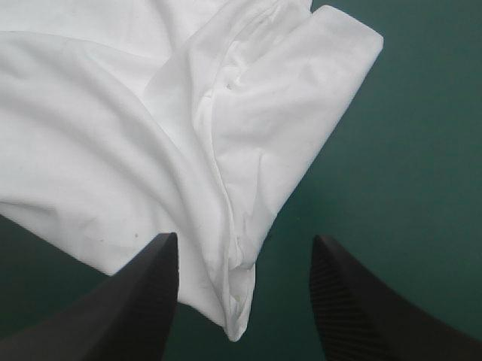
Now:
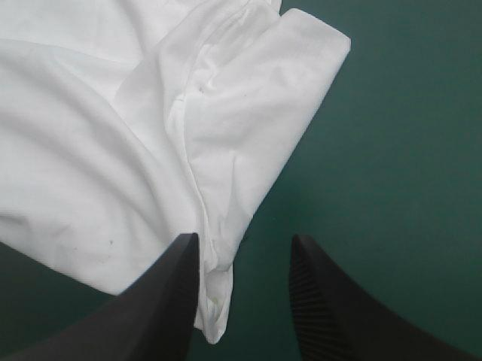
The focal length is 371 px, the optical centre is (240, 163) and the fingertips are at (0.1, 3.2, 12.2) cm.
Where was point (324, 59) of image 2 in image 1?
[355, 57]
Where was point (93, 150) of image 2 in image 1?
[121, 144]
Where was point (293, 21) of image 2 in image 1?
[325, 18]
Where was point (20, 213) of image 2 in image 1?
[48, 203]
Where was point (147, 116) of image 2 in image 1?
[176, 111]
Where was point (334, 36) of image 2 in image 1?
[366, 34]
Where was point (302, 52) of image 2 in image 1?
[333, 50]
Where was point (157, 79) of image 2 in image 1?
[186, 75]
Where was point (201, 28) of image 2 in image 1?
[231, 24]
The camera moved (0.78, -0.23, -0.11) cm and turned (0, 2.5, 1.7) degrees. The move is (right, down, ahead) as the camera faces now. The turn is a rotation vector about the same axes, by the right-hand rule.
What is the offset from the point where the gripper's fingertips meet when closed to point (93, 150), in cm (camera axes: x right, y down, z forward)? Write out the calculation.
In image 1: (121, 144)
Lens distortion: small
With the camera's turn undone = (121, 144) rotated by (0, -2.5, -1.7) degrees = (102, 148)
Shift in x = 102 − 93 = 9 px, too small to triangulate
Depth by eye ≈ 29.8 cm
Right of the camera = (x − centre x) × depth ÷ focal length = (93 − 240) × 29.8 ÷ 371 = -11.8 cm
Down from the camera = (y − centre y) × depth ÷ focal length = (150 − 163) × 29.8 ÷ 371 = -1.0 cm
From the fingertips = (right, down, depth) − fingertips = (-11.8, -1.0, 29.8) − (0.1, 3.2, 12.2) = (-11.9, -4.2, 17.6) cm
Would closing now pinch that exact spot? no
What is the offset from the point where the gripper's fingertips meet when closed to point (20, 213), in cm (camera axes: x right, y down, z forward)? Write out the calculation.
In image 1: (48, 203)
Lens distortion: small
With the camera's turn undone = (48, 203) rotated by (0, -2.5, -1.7) degrees = (28, 210)
Shift in x = 28 − 20 = 8 px, too small to triangulate
Depth by eye ≈ 29.2 cm
Right of the camera ≈ -17.1 cm
Down from the camera ≈ 3.9 cm
From the fingertips = (right, down, depth) − fingertips = (-17.1, 3.9, 29.2) − (0.1, 3.2, 12.2) = (-17.2, 0.7, 17.0) cm
Would closing now pinch that exact spot? no
